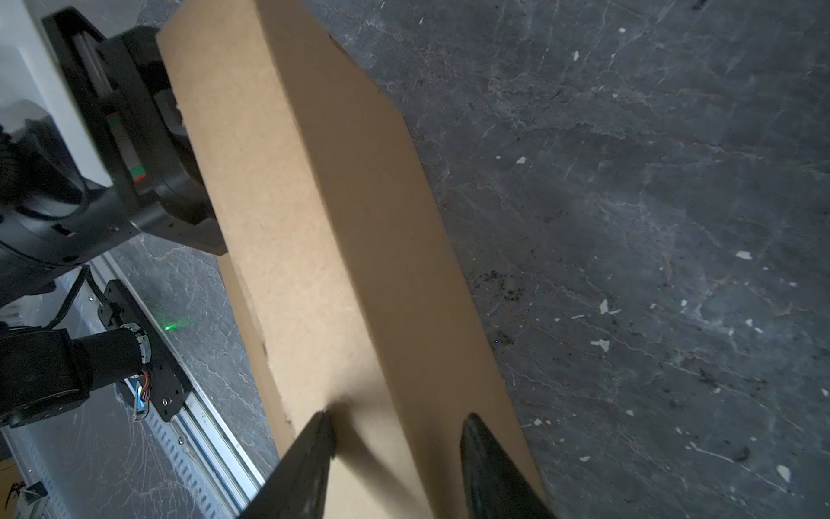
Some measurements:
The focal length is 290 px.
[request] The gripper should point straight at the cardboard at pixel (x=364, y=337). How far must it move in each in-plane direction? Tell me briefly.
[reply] Roughly 1 centimetre to the left and 3 centimetres up.
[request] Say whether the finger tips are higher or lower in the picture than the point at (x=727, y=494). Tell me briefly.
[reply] In the picture, the finger tips appear higher than the point at (x=727, y=494).
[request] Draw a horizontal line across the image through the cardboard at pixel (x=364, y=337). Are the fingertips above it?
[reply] No.
